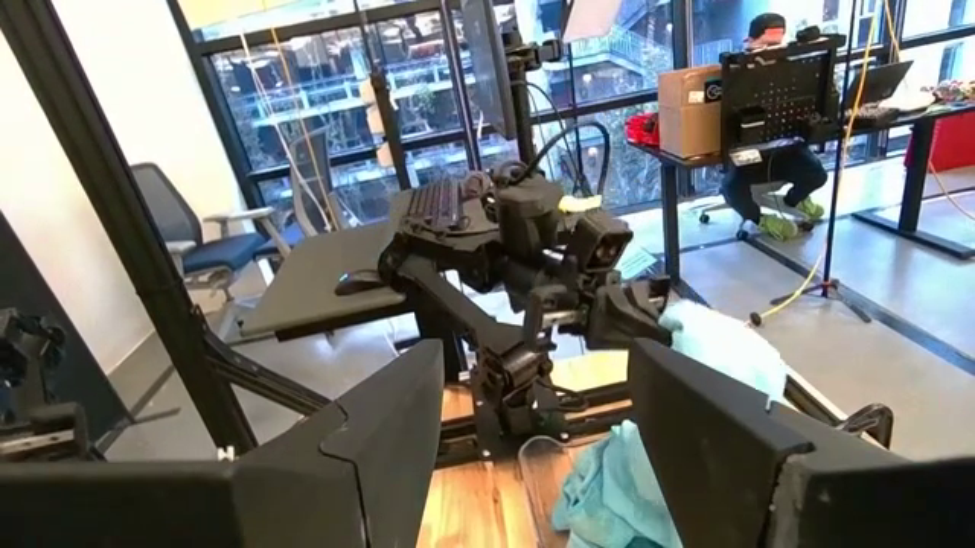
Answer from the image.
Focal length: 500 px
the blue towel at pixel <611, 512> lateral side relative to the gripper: Right
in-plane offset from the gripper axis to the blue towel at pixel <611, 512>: 9.6 centimetres to the right; 31.5 centimetres down
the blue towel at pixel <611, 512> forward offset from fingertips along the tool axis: 25.6 centimetres
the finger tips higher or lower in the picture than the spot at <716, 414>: Higher
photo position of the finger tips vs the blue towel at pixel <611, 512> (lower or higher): Higher
